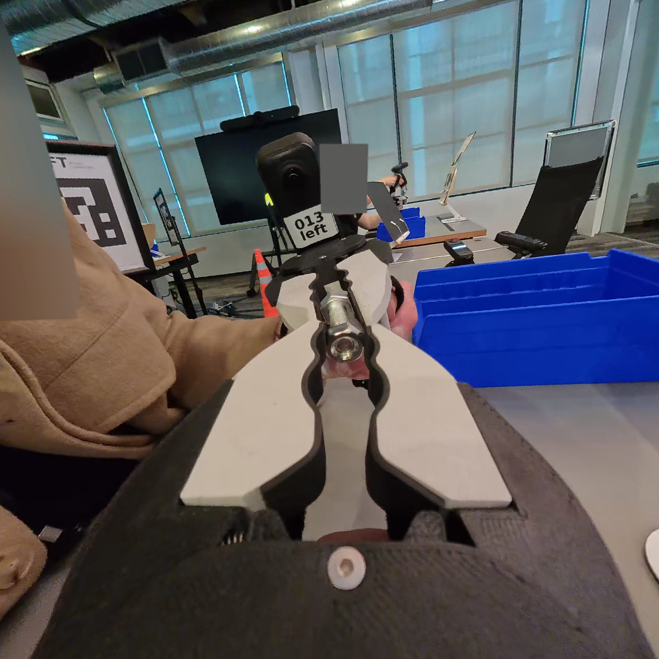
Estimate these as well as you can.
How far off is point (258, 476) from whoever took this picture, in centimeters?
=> ~6.7 cm.
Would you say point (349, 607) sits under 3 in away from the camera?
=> Yes.
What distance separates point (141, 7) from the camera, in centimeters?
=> ~302.1 cm.
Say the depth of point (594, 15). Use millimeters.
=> ~3753 mm.
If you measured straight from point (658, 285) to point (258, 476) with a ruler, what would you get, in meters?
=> ~0.515 m.
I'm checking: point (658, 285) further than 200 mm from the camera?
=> Yes.
